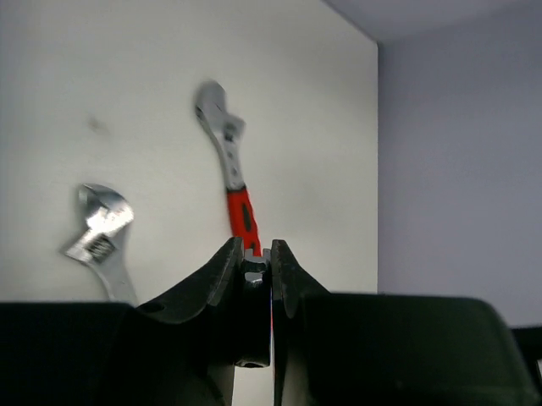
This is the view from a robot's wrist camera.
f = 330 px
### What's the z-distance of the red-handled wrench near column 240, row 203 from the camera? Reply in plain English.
The range from the camera to the red-handled wrench near column 240, row 203 is 400 mm.

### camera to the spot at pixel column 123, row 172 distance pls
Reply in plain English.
The distance from the camera to the spot at pixel column 123, row 172 is 301 mm.

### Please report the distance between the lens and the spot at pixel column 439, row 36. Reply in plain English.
The camera sees the spot at pixel column 439, row 36 at a depth of 698 mm.

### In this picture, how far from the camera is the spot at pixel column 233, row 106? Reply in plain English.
The scene depth at the spot at pixel column 233, row 106 is 403 mm.

